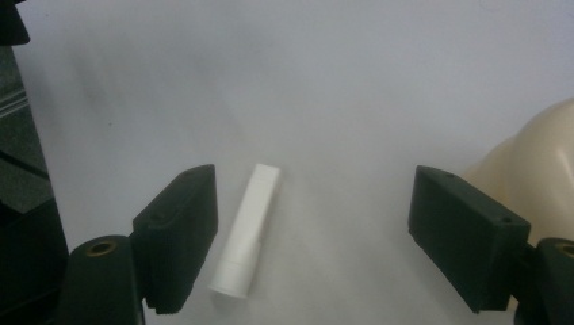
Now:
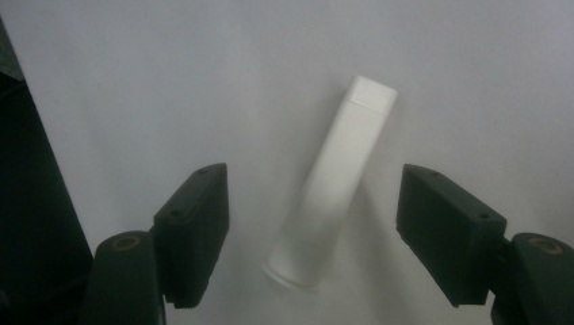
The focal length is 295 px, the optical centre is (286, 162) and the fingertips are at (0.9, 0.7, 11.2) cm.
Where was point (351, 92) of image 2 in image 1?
[253, 173]
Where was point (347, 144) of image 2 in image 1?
[253, 202]
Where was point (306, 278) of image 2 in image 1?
[246, 291]
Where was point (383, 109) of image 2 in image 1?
[273, 179]
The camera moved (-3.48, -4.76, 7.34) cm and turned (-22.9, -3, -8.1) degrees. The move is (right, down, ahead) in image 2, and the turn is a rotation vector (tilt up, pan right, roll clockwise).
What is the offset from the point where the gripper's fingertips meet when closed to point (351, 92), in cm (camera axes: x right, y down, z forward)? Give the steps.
In image 1: (253, 173)
Lens distortion: small
With the camera's turn undone = (253, 173) rotated by (22.9, 3, 8.1) degrees = (274, 47)
Shift in x = 274 − 351 = -77 px
Pixels from centre = 274 − 286 = -12 px
Depth = (focal length × move right − pixels from centre × move ahead) / shift = (295 × (-3.48) − (-12) × 7.34) / (-77) = (-1026.6 − (-88.08)) / (-77) = -938.52 / (-77) = 12.2 cm
Right of the camera = (x − centre x) × depth / focal length = (351 − 286) × 12.2 / 295 = 2.7 cm
Down from the camera = (y − centre y) × depth / focal length = (92 − 162) × 12.2 / 295 = -2.9 cm
Offset = (right, down, depth) − fingertips = (2.7, -2.9, 12.2) − (0.9, 0.7, 11.2) = (1.8, -3.6, 1.0) cm
If I closed now, would that point be between the fingertips? no
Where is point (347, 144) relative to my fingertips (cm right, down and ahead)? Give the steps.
In image 1: (253, 202)
Lens distortion: small
With the camera's turn undone = (253, 202) rotated by (22.9, 3, 8.1) degrees = (271, 78)
Shift in x = 271 − 347 = -76 px
Pixels from centre = 271 − 286 = -15 px
Depth = (focal length × move right − pixels from centre × move ahead) / shift = (295 × (-3.48) − (-15) × 7.34) / (-76) = (-1026.6 − (-110.1)) / (-76) = -916.5 / (-76) = 12.1 cm
Right of the camera = (x − centre x) × depth / focal length = (347 − 286) × 12.1 / 295 = 2.5 cm
Down from the camera = (y − centre y) × depth / focal length = (144 − 162) × 12.1 / 295 = -0.7 cm
Offset = (right, down, depth) − fingertips = (2.5, -0.7, 12.1) − (0.9, 0.7, 11.2) = (1.6, -1.4, 0.9) cm
If I closed now, would that point be between the fingertips? maybe
